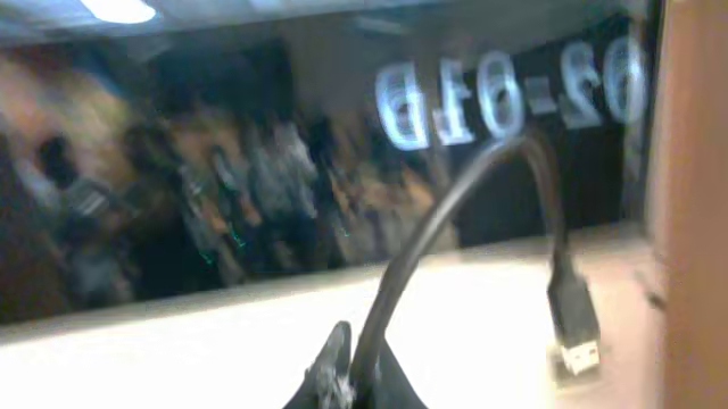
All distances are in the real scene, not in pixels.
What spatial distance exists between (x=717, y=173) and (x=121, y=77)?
2.753ft

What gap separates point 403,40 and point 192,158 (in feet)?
1.144

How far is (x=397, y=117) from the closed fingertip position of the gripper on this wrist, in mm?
486

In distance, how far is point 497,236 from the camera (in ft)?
2.081

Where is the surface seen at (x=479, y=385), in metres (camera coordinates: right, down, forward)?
(0.200, 0.308, 0.619)

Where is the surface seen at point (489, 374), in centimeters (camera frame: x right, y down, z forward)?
(21.7, 28.9, 61.9)

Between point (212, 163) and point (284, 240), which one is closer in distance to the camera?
point (212, 163)

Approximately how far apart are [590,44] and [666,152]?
21.3 centimetres

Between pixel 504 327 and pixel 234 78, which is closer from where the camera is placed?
pixel 234 78

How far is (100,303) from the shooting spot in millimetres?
582

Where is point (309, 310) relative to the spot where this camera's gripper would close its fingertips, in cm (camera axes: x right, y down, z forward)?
(-8.0, 13.5, 48.8)

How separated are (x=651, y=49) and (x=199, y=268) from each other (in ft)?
2.584

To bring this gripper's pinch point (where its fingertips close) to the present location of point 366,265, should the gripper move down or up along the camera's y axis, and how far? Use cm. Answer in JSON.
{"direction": "down", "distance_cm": 6.8}

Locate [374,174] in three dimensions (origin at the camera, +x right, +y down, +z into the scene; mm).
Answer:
(22, -44, 570)

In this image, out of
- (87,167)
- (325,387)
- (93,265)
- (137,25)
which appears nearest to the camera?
(325,387)

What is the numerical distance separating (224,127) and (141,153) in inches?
4.99

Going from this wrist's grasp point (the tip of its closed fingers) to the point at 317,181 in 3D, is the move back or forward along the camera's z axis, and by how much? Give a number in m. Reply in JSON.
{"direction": "forward", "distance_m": 0.471}

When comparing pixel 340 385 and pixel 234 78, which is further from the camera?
pixel 234 78

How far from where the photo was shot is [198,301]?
1.936ft

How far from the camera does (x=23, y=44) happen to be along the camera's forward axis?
0.476 m

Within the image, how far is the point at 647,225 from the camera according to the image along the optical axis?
0.626 metres

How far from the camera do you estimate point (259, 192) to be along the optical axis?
56.2 centimetres

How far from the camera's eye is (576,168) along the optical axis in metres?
0.603

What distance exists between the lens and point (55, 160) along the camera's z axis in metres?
0.521

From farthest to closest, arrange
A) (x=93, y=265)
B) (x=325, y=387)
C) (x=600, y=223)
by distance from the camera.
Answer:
(x=600, y=223), (x=93, y=265), (x=325, y=387)

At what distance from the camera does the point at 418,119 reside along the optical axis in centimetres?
55.2

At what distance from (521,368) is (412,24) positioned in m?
0.578
